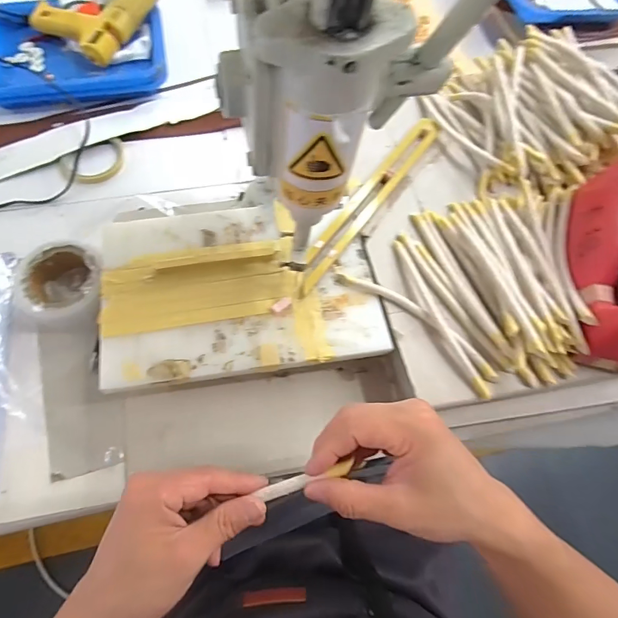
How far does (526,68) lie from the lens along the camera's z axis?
548 mm

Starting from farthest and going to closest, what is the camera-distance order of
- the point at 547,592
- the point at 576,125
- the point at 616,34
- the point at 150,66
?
the point at 616,34 → the point at 150,66 → the point at 576,125 → the point at 547,592

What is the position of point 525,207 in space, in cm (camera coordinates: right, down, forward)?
(24.2, -11.7, 49.7)

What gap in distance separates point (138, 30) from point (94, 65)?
92 mm

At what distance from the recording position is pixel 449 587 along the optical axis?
1.863 ft

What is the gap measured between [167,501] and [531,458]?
5.180 feet

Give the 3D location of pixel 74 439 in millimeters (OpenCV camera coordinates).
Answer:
(-251, 139, 413)

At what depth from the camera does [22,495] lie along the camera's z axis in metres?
0.384

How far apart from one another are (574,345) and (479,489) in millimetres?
229

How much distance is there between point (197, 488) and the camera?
10.83 inches

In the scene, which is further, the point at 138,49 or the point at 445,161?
the point at 138,49

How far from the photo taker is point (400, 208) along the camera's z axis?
0.508 metres

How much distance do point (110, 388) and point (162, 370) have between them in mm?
53

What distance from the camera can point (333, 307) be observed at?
446 mm

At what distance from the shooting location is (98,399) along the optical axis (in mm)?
433

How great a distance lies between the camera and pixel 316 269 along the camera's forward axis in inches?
17.77

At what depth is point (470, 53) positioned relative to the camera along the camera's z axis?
73.0 centimetres

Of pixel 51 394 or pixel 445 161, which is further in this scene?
pixel 445 161

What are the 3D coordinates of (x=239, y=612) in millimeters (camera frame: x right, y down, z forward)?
(-80, 336, 457)

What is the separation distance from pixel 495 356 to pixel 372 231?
7.32 inches

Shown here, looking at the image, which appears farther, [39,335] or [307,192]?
[39,335]

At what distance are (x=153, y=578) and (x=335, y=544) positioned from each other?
1.276 feet

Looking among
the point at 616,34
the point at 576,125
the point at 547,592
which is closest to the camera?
the point at 547,592
